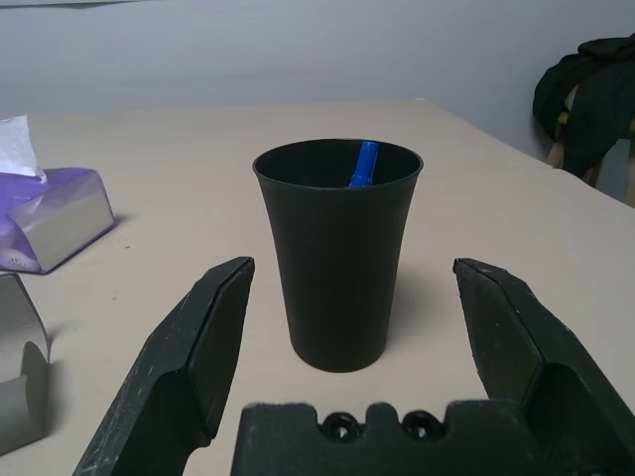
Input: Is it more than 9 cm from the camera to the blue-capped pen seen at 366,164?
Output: yep
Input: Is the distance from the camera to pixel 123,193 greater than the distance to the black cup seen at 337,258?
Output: yep
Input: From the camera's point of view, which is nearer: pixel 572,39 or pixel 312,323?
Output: pixel 312,323
